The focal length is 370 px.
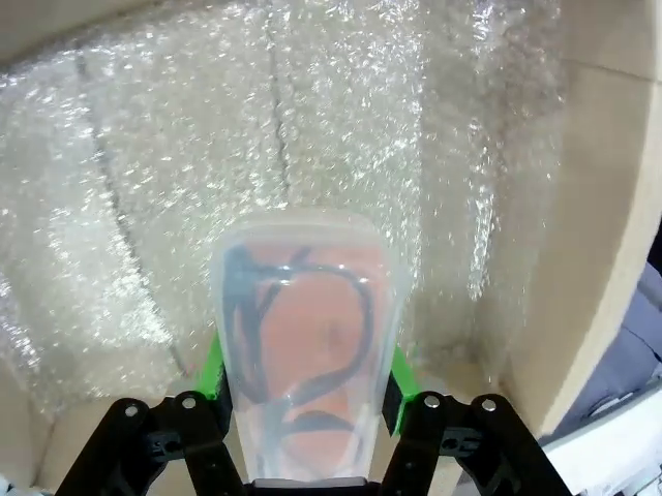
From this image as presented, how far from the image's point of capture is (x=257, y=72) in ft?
0.492

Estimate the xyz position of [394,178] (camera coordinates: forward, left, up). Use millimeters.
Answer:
(185, -32, 39)

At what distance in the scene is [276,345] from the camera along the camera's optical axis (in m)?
0.113

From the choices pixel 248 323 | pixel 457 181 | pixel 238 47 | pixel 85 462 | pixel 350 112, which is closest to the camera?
pixel 85 462

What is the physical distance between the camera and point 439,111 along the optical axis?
0.168m

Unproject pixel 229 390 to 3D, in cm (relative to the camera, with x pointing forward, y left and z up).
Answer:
(11.9, 3.5, -4.6)

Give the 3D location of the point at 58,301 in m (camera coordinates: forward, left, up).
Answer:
(0.191, 0.173, -0.029)

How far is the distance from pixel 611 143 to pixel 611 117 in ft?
0.037

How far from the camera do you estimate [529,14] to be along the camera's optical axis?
0.434 feet

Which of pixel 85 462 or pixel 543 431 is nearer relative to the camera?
pixel 85 462

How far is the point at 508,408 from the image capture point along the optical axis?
0.308ft

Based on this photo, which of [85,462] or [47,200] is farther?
[47,200]

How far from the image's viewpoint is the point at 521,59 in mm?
144

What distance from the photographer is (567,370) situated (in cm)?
17.2

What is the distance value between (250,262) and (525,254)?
15.4 centimetres

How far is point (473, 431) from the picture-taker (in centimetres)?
9.1

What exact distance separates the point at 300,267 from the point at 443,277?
13.6cm

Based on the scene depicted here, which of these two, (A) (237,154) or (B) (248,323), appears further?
(A) (237,154)

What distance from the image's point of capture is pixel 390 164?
0.181 meters

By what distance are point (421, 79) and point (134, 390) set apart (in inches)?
10.88

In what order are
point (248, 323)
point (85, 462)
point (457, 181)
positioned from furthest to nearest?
point (457, 181)
point (248, 323)
point (85, 462)

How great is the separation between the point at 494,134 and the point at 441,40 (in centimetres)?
5.4

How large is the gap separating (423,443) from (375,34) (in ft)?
0.525
